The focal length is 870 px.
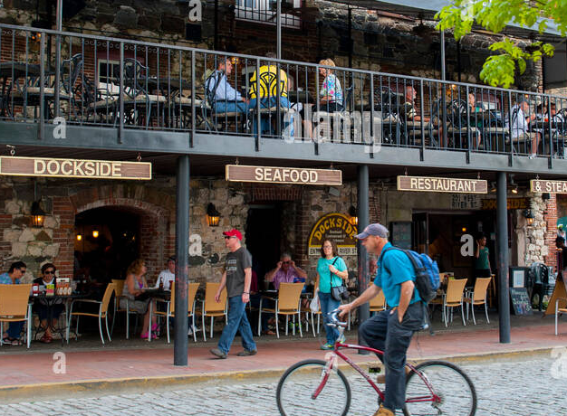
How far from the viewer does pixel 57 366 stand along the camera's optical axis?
10925 mm

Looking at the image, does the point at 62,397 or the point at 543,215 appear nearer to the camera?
the point at 62,397

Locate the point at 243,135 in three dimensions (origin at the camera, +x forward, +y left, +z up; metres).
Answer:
(12.30, 0.57, 1.04)

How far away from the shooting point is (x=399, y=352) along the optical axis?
7.06m

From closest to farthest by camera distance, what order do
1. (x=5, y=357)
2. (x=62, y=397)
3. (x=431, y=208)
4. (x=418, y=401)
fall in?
(x=418, y=401)
(x=62, y=397)
(x=5, y=357)
(x=431, y=208)

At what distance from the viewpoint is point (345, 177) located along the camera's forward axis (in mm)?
16948

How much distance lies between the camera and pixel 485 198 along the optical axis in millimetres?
19914

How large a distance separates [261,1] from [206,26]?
130cm

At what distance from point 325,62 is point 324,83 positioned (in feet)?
9.30

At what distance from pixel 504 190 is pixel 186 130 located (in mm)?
6099

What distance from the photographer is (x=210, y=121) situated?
12.6 metres

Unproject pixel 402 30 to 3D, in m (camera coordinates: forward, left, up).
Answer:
(17.90, -2.50, 3.73)

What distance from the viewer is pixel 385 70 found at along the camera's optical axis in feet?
57.3

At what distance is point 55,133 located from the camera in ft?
35.0

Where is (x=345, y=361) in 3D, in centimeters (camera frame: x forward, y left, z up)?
(758, -54, -133)

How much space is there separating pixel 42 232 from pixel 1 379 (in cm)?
440

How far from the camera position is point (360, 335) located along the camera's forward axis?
24.3 feet

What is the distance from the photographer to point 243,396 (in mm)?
9637

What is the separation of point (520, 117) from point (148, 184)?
22.1ft

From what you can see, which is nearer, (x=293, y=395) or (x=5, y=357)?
(x=293, y=395)

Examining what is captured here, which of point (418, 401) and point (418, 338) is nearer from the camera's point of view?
point (418, 401)

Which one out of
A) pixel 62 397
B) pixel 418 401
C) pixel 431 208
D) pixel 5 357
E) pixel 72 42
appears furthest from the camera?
pixel 431 208

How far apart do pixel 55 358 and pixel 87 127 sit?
313 cm
